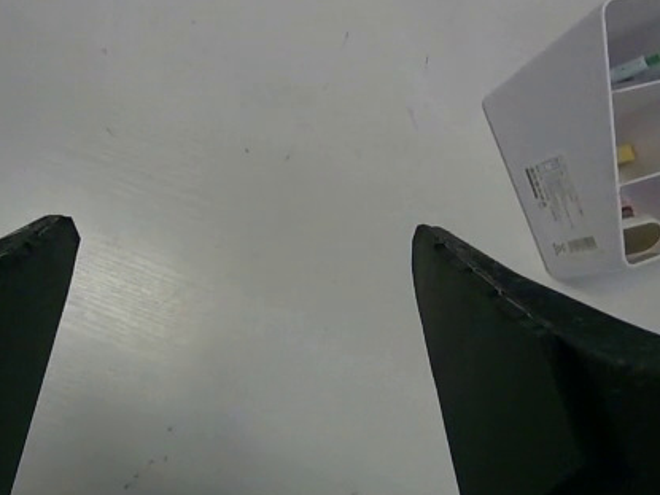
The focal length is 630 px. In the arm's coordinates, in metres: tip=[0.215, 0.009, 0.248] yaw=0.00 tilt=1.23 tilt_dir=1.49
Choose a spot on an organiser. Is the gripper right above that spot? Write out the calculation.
Organiser: at (603, 210)
Where the gripper would land: (164, 323)
Gap right in the image ≈ 0.250 m
Gap up in the image ≈ 0.066 m
Image right, in the arm's axes = (cos(yaw), sin(yaw)) = (cos(0.00), sin(0.00)) = (1.000, 0.000)
Image up, in the arm's axes = (-sin(yaw), cos(yaw)) = (0.000, 1.000)
Move = gap right × image right + gap up × image up = 0.250 × (1.000, 0.000) + 0.066 × (0.000, 1.000) = (0.250, 0.066) m
Target = tip + move = (0.215, 0.009) + (0.250, 0.066) = (0.465, 0.075) m
Distance to move = √(0.250² + 0.066²) = 0.259 m
Lined up (within 0.02 m)? 0.259 ≥ 0.02, so no
